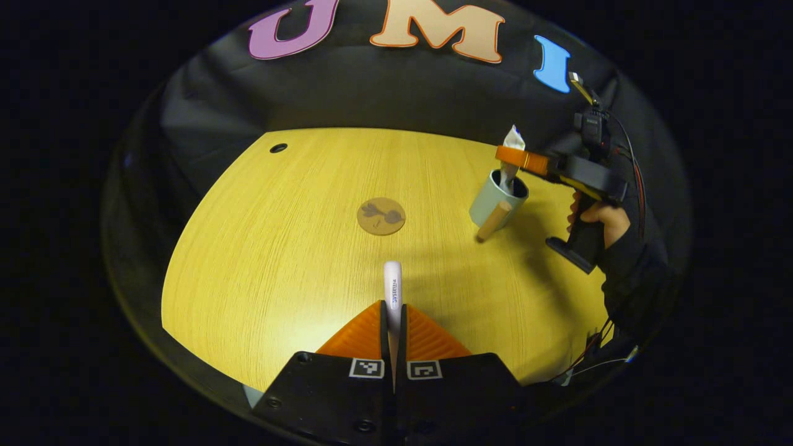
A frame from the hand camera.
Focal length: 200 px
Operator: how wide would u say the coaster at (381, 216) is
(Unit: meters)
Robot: 0.081 meters
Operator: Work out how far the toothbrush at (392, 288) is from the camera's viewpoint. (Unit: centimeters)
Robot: 14.2 centimeters
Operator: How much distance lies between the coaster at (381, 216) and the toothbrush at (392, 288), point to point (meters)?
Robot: 0.196 meters
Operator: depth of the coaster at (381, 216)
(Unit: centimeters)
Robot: 32.3 centimeters
